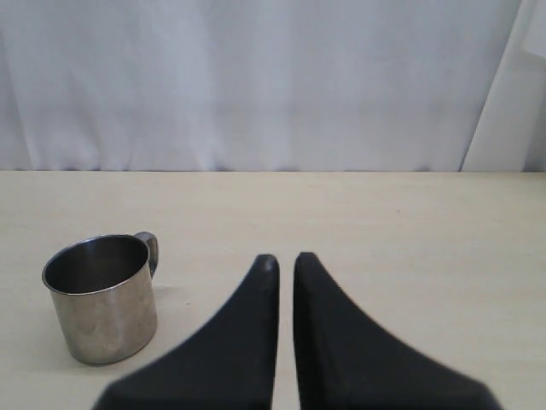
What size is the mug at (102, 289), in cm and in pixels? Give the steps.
Physical span: about 11.0 cm
Opposite edges: (98, 236), (108, 362)
Span in the image = sqrt((108 - 98)^2 + (362 - 236)^2) = 126 px
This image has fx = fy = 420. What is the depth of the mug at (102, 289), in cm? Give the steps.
Distance = focal length * physical span / span in the image = 420 * 11.0 / 126 = 36.7 cm
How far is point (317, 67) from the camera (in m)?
0.64
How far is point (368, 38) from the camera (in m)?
0.62
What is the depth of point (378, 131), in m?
0.70
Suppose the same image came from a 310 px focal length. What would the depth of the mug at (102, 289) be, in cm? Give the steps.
Distance = focal length * physical span / span in the image = 310 * 11.0 / 126 = 27.1 cm
